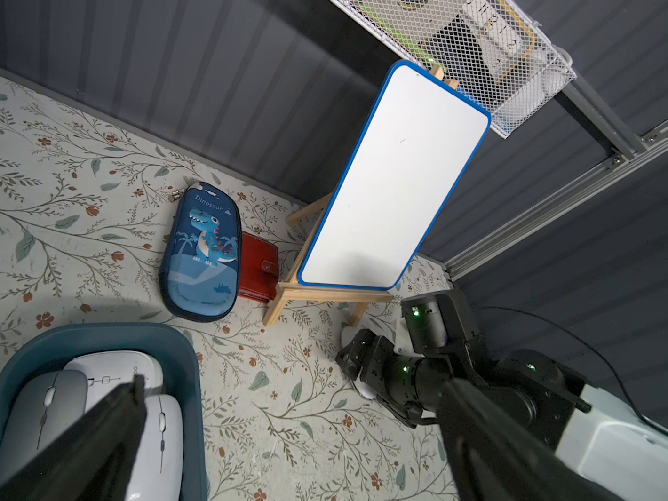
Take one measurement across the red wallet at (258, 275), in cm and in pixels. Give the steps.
True size ≈ 10.3 cm
Edge pixels: (257, 300), (262, 238)
Apparent size = √((262 − 257)² + (300 − 238)²) = 62 px
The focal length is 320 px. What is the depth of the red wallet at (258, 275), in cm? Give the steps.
Depth = focal length × true size / apparent size = 320 × 10.3 / 62 = 53.2 cm
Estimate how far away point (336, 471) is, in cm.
41.3
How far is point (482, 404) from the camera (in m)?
0.08
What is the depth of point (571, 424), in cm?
26.2
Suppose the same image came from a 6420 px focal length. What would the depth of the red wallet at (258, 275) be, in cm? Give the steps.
Depth = focal length × true size / apparent size = 6420 × 10.3 / 62 = 1066.5 cm
